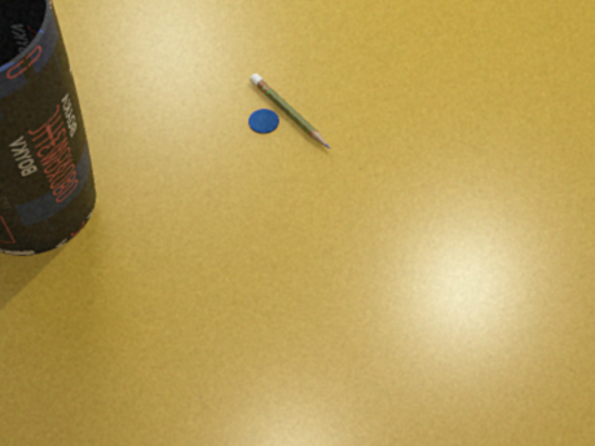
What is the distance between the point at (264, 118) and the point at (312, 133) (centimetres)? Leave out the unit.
4.4

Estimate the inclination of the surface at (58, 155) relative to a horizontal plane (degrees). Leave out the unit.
88

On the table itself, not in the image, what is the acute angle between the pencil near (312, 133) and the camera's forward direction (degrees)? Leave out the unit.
40

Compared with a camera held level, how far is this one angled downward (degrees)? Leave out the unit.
57

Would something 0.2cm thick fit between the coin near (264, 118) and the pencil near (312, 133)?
Yes

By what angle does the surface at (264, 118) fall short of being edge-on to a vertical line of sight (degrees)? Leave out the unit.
90

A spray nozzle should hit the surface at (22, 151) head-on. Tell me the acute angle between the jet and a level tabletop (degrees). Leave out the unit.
2

